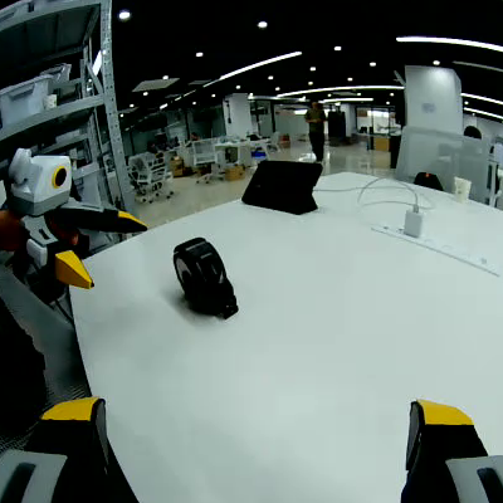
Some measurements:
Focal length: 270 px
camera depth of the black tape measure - 32.0 centimeters
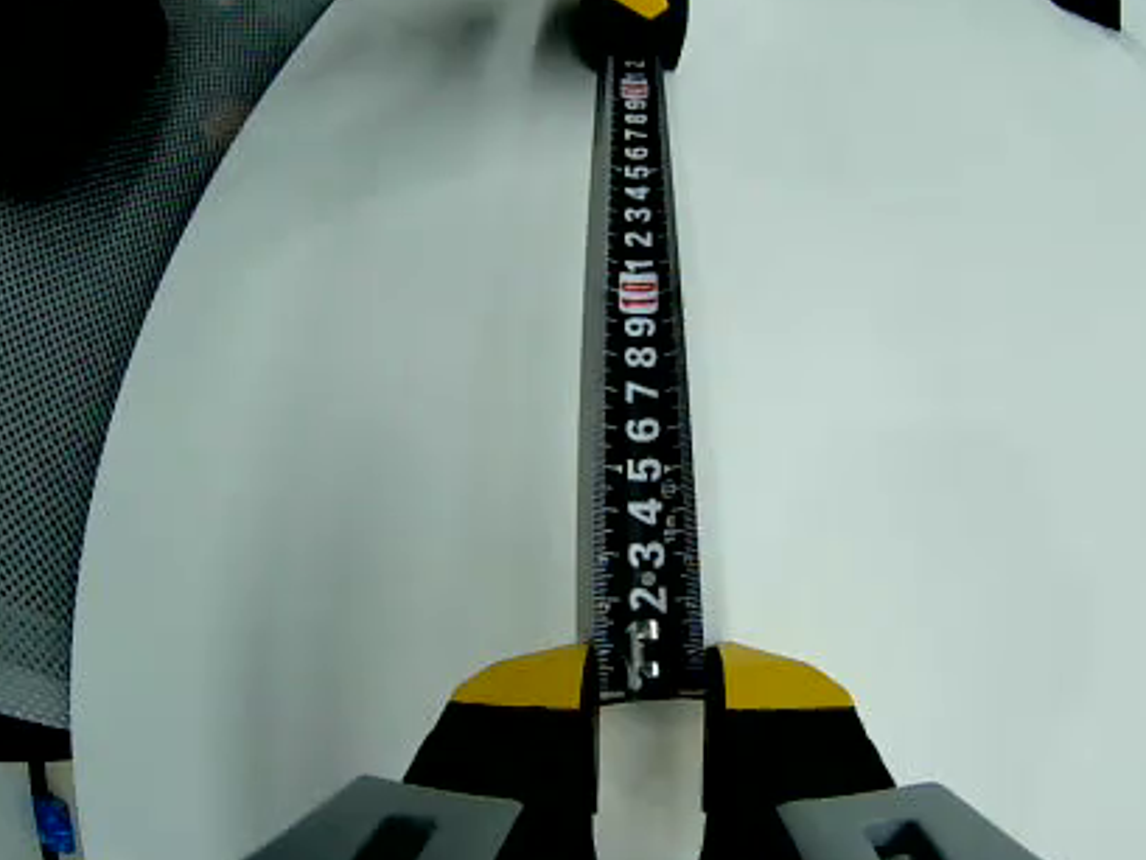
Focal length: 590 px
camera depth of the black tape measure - 12.7 centimeters
